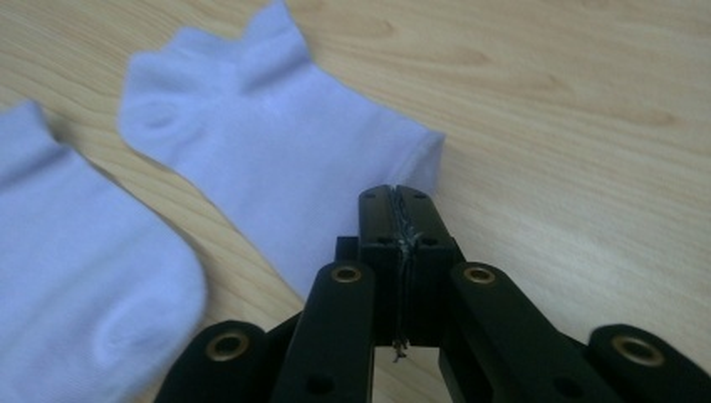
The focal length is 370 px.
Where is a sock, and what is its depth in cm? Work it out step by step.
Pixel: (235, 113)
Edge pixels: (214, 202), (327, 74)
Apparent span = √((327 − 214)² + (202 − 74)²) = 171 px
Real span ≈ 8.1 cm
Distance from the camera = focal length × real span / apparent span = 370 × 8.1 / 171 = 17.5 cm
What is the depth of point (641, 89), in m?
0.166
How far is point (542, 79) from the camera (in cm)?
17.1
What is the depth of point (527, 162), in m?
0.157
